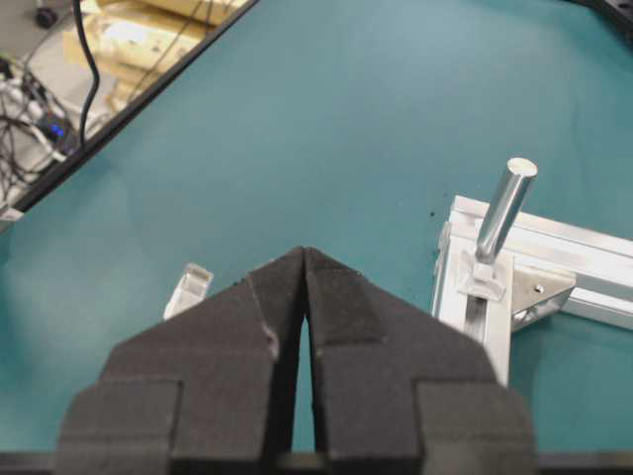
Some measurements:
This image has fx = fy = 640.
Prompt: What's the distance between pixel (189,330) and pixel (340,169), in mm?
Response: Around 264 mm

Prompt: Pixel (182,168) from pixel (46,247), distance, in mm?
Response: Around 79 mm

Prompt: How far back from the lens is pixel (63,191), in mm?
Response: Around 309 mm

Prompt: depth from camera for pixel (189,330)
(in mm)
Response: Around 86 mm

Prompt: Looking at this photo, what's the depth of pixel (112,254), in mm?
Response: Around 287 mm

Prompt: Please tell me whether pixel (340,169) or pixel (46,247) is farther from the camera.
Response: Pixel (340,169)

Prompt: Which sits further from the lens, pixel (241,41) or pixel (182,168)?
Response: Pixel (241,41)

